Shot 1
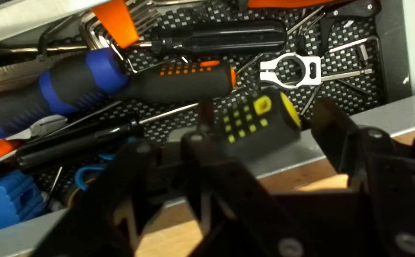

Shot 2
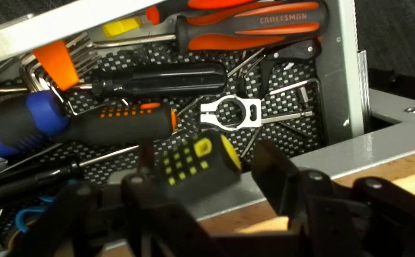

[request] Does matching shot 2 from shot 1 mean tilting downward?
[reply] no
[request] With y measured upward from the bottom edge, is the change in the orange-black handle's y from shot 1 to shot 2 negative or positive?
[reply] negative
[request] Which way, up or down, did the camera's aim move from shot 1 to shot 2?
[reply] up
